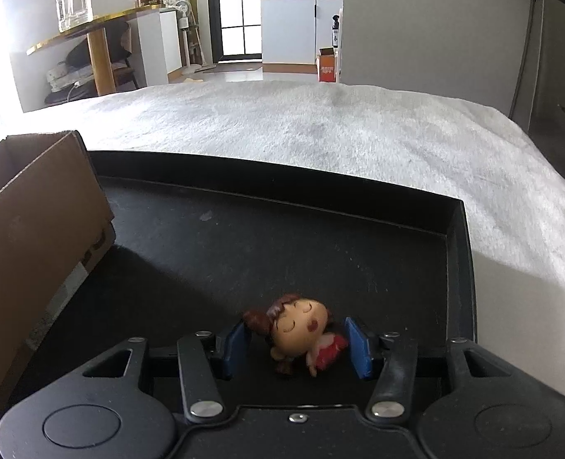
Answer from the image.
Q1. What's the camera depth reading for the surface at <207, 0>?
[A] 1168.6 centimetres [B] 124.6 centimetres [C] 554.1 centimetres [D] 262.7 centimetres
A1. D

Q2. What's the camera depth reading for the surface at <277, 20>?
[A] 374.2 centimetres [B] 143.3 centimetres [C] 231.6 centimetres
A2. C

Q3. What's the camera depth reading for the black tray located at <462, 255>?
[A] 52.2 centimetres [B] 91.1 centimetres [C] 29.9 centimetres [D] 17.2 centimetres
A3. D

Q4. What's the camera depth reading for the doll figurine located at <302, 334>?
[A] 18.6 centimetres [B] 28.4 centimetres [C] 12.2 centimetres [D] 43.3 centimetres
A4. C

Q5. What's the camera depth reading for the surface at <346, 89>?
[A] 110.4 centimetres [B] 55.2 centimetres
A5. B

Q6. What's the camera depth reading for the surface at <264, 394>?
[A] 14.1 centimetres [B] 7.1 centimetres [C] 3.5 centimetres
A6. A

